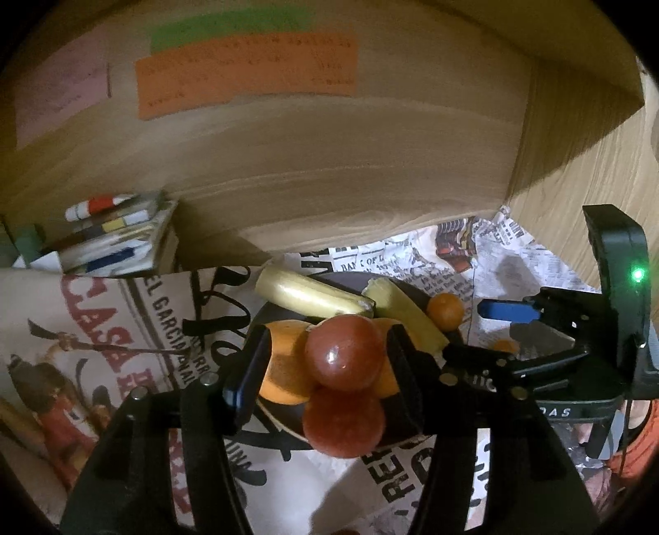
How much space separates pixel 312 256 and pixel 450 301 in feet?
0.530

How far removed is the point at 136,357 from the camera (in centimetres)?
14.5

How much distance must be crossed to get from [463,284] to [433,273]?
0.144ft

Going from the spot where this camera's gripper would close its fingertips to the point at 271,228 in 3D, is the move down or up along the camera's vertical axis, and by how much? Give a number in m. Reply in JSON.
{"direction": "up", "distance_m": 0.075}

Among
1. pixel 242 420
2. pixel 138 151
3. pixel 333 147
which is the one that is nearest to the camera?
pixel 242 420

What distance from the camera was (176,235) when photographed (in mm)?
230

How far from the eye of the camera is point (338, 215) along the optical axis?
290mm

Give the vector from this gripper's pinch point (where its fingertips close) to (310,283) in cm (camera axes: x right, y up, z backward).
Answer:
(-1.6, 1.8, -9.5)

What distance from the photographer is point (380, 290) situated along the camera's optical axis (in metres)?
0.236

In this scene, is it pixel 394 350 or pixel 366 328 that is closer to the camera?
pixel 394 350

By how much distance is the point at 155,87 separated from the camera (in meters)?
0.137

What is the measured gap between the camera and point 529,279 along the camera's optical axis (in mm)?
300

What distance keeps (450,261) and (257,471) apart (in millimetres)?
338

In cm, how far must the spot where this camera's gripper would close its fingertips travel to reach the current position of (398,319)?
9.5

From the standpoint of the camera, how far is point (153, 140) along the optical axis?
167mm

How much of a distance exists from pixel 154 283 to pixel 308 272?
0.180 meters

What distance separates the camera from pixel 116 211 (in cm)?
16.1

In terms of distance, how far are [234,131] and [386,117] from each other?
15.6 cm

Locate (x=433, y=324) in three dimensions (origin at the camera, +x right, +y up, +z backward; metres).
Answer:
(0.088, -0.051, -0.199)

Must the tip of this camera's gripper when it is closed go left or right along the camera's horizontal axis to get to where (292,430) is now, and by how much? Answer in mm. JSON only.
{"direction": "left", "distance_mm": 24}

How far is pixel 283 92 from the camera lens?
0.610 feet

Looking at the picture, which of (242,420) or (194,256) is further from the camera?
(194,256)

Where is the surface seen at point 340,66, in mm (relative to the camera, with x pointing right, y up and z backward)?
(10, 187, -184)

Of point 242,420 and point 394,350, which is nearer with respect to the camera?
point 242,420

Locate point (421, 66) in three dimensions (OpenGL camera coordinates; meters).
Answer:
(0.100, 0.217, -0.200)

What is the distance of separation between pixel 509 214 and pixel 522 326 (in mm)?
234

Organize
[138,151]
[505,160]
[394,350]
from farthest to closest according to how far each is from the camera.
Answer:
[505,160]
[138,151]
[394,350]
